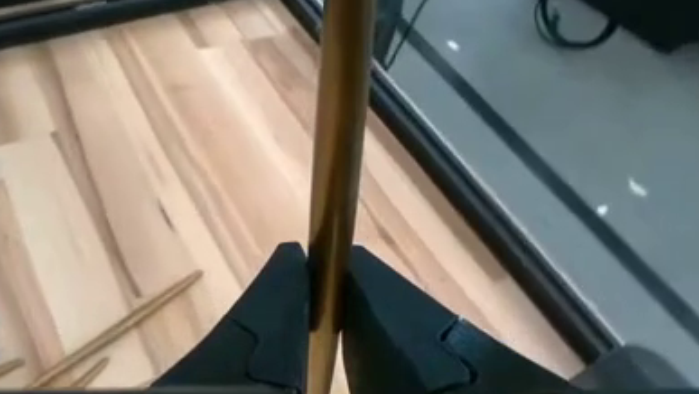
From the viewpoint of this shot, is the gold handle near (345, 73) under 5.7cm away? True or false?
false

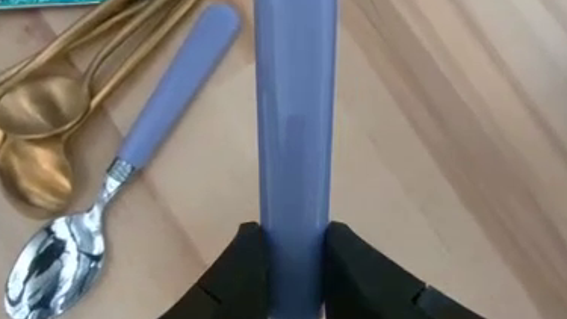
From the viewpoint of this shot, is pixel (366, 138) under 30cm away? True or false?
true

